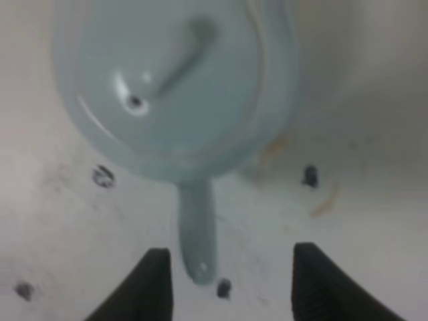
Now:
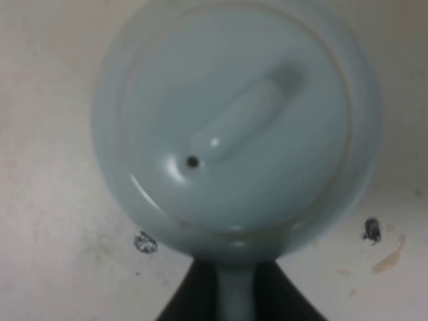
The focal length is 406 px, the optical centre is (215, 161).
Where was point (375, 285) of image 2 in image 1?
[311, 227]
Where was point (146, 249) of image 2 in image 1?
[103, 183]
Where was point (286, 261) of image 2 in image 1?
[232, 201]
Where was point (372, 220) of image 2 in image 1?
[311, 168]
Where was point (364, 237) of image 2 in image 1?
[303, 183]
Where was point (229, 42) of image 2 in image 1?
out of view
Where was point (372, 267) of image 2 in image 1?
[309, 211]
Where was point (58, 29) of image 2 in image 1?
out of view
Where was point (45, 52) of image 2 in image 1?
out of view
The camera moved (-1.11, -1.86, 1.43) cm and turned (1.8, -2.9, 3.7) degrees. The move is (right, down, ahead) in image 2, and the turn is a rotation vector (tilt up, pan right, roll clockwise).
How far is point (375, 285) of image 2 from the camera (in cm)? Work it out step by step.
In image 1: (311, 227)
Lens distortion: small
Corrected for the turn = (311, 227) rotated by (-1.8, 2.9, -3.7) degrees = (338, 234)
Parallax in y = 234 − 285 = -51 px
Pixels from centre = 234 − 161 = 73 px
Depth = (focal length × move down − pixels from centre × move ahead) / parallax = (406 × (-1.86) − 73 × 1.43) / (-51) = (-755.16 − 104.39) / (-51) = -859.55 / (-51) = 16.9 cm
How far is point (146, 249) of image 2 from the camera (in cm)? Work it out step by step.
In image 1: (103, 183)
Lens distortion: small
Corrected for the turn = (103, 183) rotated by (-1.8, 2.9, -3.7) degrees = (127, 202)
Parallax in y = 202 − 249 = -47 px
Pixels from centre = 202 − 161 = 41 px
Depth = (focal length × move down − pixels from centre × move ahead) / parallax = (406 × (-1.86) − 41 × 1.43) / (-47) = (-755.16 − 58.63) / (-47) = -813.79 / (-47) = 17.3 cm
